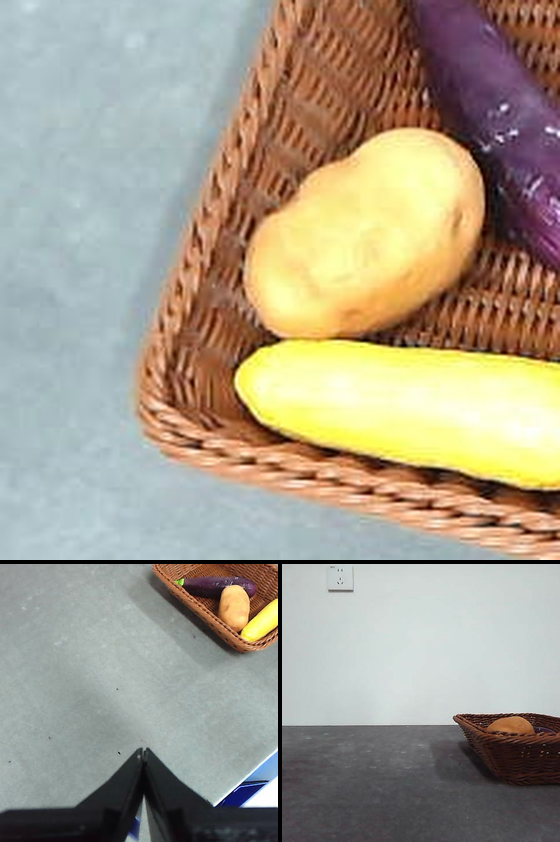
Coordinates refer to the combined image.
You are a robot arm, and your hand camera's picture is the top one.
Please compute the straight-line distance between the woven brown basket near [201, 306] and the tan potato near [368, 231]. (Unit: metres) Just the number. 0.065
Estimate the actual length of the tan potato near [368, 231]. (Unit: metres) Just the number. 0.091
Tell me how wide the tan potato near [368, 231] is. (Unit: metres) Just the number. 0.059
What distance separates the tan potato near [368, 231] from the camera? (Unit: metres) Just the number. 0.381
